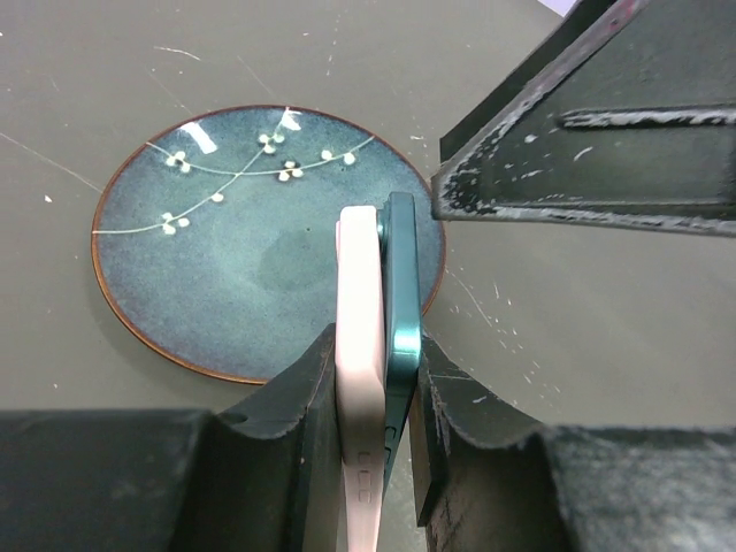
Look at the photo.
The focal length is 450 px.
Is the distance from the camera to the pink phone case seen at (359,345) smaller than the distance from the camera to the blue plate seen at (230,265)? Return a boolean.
true
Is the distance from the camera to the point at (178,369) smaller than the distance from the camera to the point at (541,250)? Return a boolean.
true
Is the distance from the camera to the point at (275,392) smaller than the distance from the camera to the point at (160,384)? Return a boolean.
true
